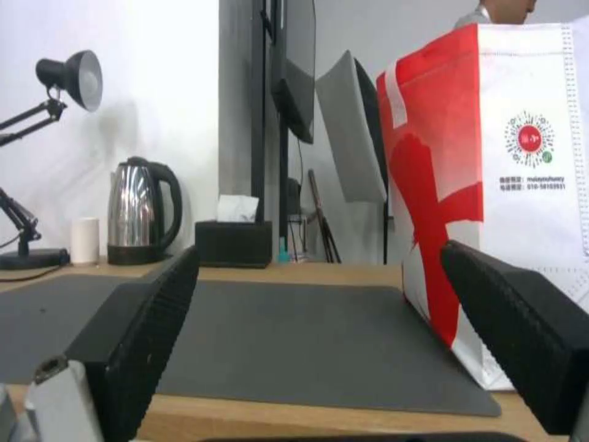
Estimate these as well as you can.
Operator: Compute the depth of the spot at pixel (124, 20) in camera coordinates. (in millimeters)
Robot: 943 mm
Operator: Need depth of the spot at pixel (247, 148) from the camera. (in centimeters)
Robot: 115.3 cm
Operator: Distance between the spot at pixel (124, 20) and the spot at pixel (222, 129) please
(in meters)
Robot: 0.412 m
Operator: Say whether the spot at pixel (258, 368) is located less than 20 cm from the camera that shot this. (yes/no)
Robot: no
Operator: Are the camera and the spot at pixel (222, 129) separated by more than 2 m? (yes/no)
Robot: no
